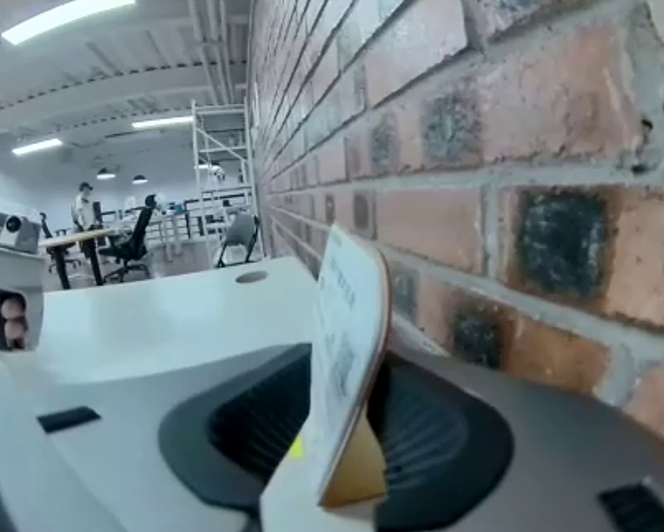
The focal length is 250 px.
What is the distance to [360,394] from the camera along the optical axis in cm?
8.3

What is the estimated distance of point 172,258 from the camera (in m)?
3.891

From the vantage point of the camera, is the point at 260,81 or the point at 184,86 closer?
the point at 260,81

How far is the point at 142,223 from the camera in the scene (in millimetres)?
2881

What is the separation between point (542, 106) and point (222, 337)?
12.79 inches

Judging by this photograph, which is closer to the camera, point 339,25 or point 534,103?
point 534,103

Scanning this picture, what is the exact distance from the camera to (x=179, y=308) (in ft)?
1.122

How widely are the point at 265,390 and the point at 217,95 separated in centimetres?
444.5

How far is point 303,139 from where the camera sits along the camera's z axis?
420mm

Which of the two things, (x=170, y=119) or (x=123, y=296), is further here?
(x=170, y=119)

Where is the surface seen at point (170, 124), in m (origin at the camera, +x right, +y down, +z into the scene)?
(-2.837, -2.320, 3.456)

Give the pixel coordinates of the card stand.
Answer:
(349, 344)

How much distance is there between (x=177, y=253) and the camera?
4.048 meters

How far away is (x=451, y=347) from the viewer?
0.162 m

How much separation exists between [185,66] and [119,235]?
2628 millimetres

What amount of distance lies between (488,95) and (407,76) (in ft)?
0.235

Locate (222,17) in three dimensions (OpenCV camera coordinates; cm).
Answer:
(-102.7, -214.3, 145.0)

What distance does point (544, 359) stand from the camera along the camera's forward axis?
96 millimetres
